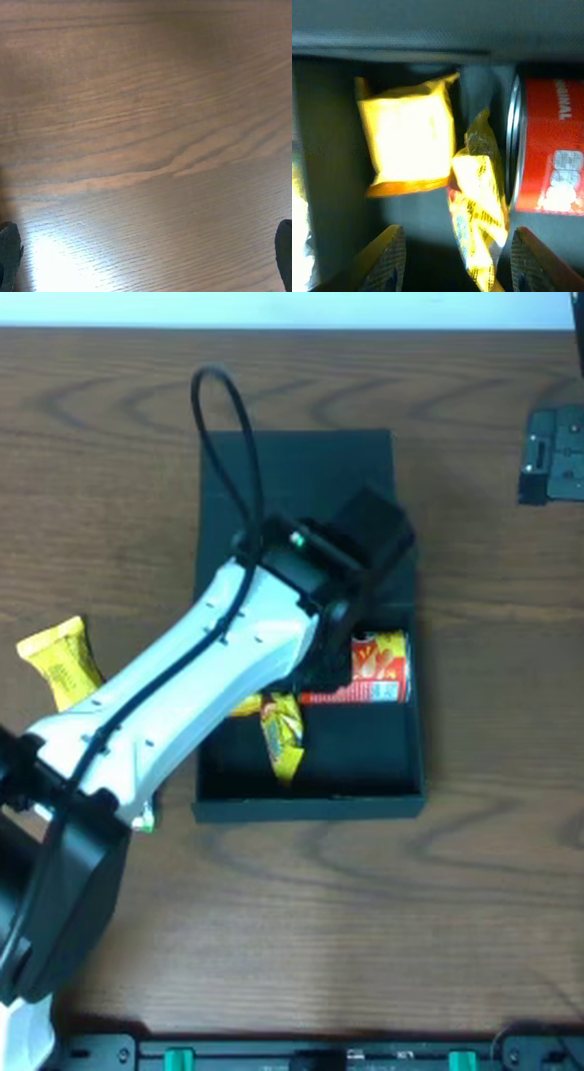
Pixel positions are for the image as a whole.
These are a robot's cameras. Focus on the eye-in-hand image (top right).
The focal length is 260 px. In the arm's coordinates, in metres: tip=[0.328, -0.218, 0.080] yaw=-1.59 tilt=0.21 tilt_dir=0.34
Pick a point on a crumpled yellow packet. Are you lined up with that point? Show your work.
Crumpled yellow packet: pixel (478, 195)
Going straight down, the gripper lands at: (461, 185)
Gap right in the image ≈ 0.010 m
Gap up in the image ≈ -0.005 m
Image right, in the arm's axes = (cos(yaw), sin(yaw)) = (cos(-1.59), sin(-1.59)) = (-0.019, -1.000)
Image up, in the arm's axes = (-sin(yaw), cos(yaw)) = (1.000, -0.019)
Move = gap right × image right + gap up × image up = 0.010 × (-0.019, -1.000) + (-0.005) × (1.000, -0.019) = (-0.005, -0.010) m
Goal = tip + move = (0.328, -0.218) + (-0.005, -0.010) = (0.323, -0.228) m
Length of the move = √((-0.005)² + (-0.010)²) = 0.011 m
Lined up (within 0.02 m)? 0.011 < 0.02, so yes
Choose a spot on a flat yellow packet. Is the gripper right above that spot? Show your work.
Flat yellow packet: pixel (408, 135)
Going straight down, the gripper lands at: (461, 185)
Gap right in the image ≈ -0.030 m
Gap up in the image ≈ 0.025 m
Image right, in the arm's axes = (cos(yaw), sin(yaw)) = (cos(-1.59), sin(-1.59)) = (-0.019, -1.000)
Image up, in the arm's axes = (-sin(yaw), cos(yaw)) = (1.000, -0.019)
Move = gap right × image right + gap up × image up = -0.030 × (-0.019, -1.000) + 0.025 × (1.000, -0.019) = (0.026, 0.030) m
Goal = tip + move = (0.328, -0.218) + (0.026, 0.030) = (0.354, -0.188) m
Length of the move = √(0.026² + 0.030²) = 0.040 m
Lined up (within 0.02 m)? 0.040 ≥ 0.02, so no
